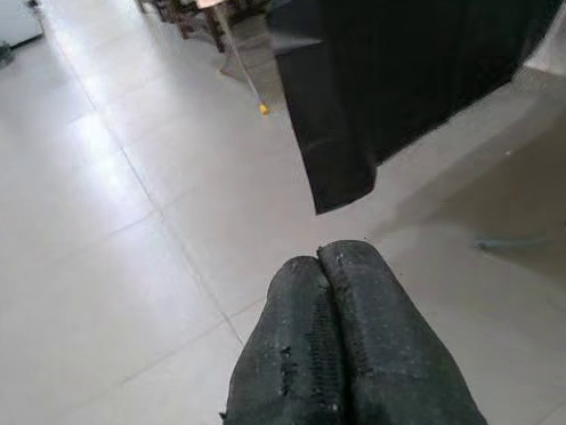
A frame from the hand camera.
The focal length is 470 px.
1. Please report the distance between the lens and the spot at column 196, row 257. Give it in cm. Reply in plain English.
Relative to the camera, the spot at column 196, row 257 sits at a depth of 126.2 centimetres.
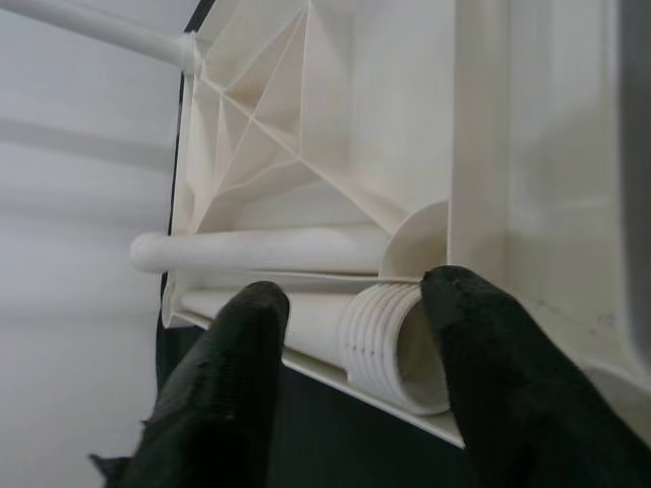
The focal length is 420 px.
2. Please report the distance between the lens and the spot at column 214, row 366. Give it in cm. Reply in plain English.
Relative to the camera, the spot at column 214, row 366 sits at a depth of 6.6 centimetres.
